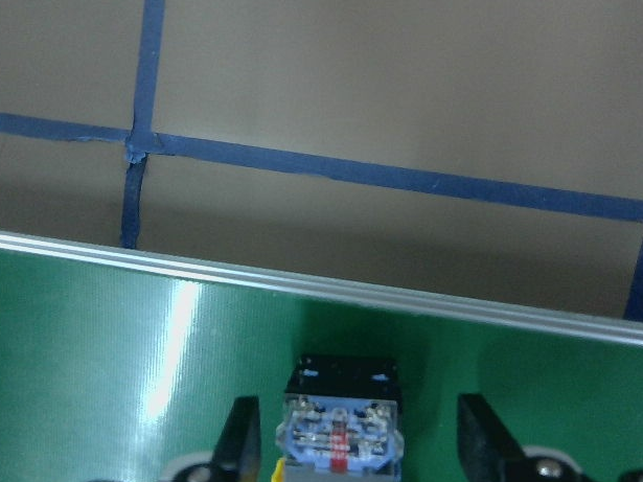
the spot at [236, 23] distance from lens: 22.4 cm.
the spot at [579, 458] distance from lens: 16.4 cm.
the spot at [89, 391] distance from lens: 18.0 cm.
the spot at [188, 43] distance from lens: 22.8 cm.
the spot at [207, 395] distance from lens: 17.5 cm.
the spot at [146, 71] distance from lens: 23.2 cm.
